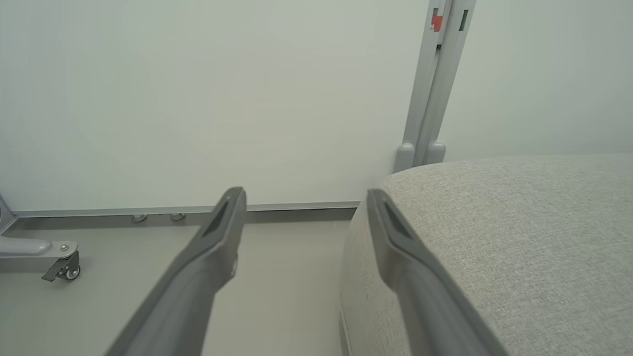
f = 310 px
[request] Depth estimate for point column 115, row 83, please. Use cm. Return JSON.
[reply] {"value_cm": 54.4}
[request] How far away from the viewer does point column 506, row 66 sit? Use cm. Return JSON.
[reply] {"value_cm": 60.2}
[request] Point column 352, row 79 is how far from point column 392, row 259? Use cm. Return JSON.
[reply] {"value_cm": 55.3}
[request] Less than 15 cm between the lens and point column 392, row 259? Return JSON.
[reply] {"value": true}
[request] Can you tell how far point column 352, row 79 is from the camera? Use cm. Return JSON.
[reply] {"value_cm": 59.2}
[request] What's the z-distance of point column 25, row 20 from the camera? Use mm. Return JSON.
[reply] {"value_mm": 465}
